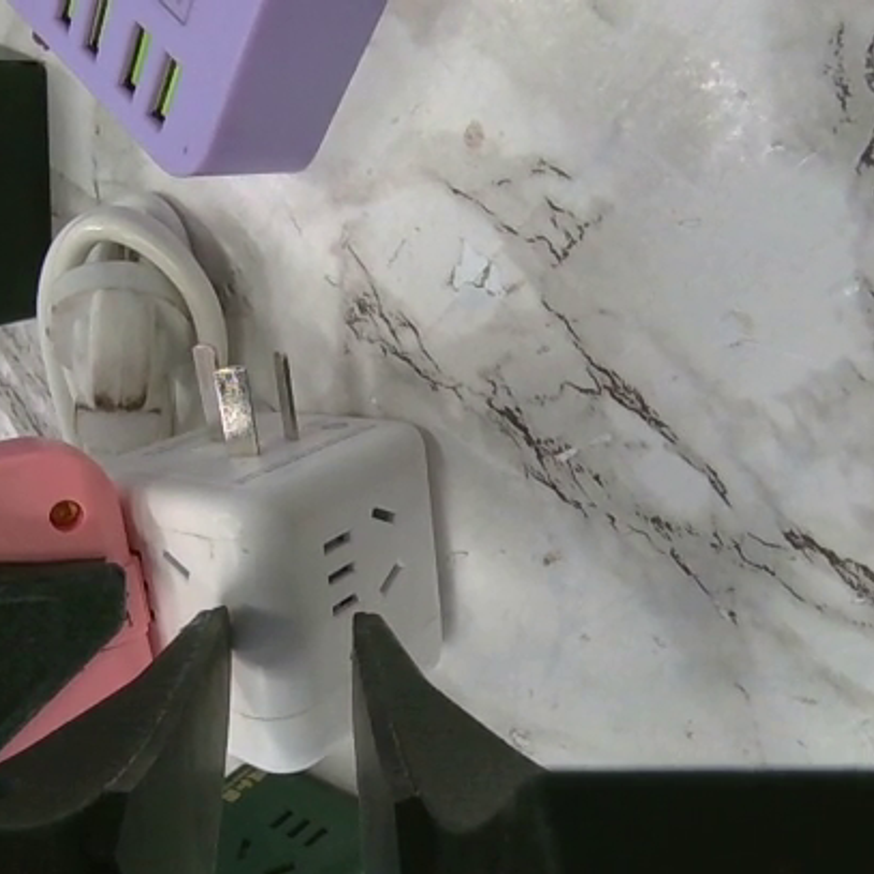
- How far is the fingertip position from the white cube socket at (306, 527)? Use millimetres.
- ~19 mm
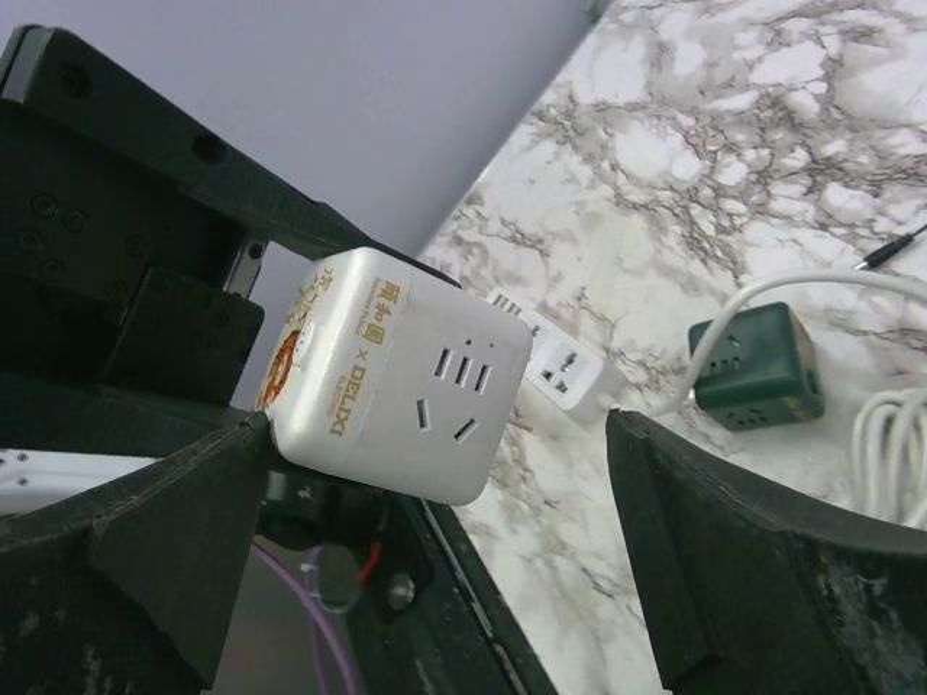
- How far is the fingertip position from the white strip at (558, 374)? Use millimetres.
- ~300 mm
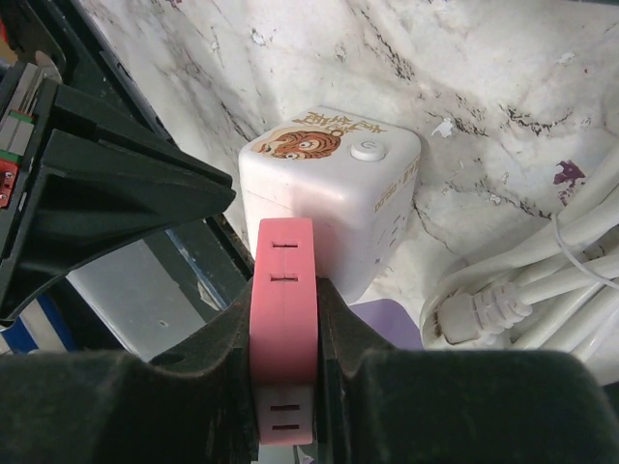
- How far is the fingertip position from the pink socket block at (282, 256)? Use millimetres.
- ~42 mm
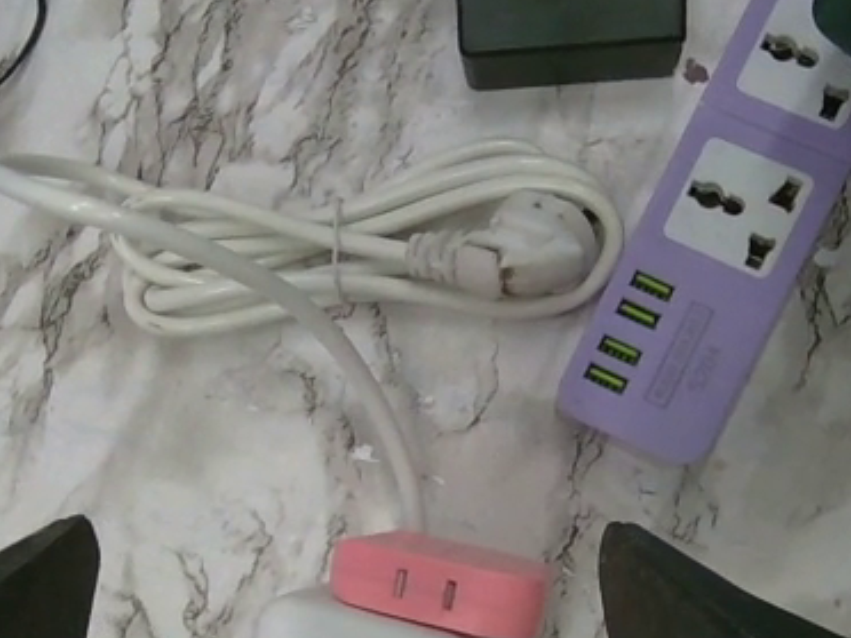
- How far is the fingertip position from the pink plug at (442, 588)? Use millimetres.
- ~78 mm
